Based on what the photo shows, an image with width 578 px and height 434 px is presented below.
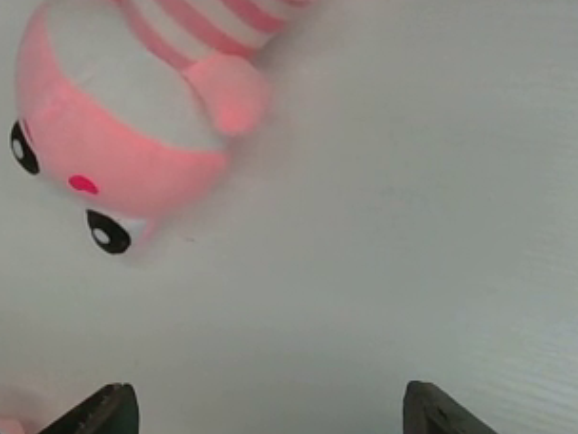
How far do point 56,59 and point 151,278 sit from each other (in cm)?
14.4

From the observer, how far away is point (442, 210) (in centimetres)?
37.0

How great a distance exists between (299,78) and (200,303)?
13.6 centimetres

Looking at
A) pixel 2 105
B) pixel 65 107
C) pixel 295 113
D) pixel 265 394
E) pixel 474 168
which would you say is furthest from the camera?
pixel 2 105

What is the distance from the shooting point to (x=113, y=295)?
0.442 m

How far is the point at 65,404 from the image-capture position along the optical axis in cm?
46.8

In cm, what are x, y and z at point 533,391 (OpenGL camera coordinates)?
(12.2, -8.7, -36.6)

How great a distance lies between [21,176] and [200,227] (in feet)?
0.403

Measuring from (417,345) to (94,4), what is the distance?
22.8cm

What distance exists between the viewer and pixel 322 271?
0.395 meters

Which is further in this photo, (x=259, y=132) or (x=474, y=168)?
(x=259, y=132)

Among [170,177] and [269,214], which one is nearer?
[170,177]

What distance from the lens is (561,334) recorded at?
358mm

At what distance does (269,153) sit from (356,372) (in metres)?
0.125

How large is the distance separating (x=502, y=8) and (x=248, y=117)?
125 millimetres

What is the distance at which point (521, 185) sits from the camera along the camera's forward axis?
356mm

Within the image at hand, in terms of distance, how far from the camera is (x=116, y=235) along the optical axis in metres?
0.380

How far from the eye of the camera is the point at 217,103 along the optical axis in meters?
0.333

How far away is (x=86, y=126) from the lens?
13.13 inches

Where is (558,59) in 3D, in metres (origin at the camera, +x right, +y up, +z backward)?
(0.119, 0.069, -0.343)

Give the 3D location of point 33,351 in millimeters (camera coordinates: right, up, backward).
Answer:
(-166, -87, -469)

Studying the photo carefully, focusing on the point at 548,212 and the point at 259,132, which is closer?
the point at 548,212

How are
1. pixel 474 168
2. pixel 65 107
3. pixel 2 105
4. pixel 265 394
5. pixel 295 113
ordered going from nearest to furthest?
1. pixel 65 107
2. pixel 474 168
3. pixel 295 113
4. pixel 265 394
5. pixel 2 105
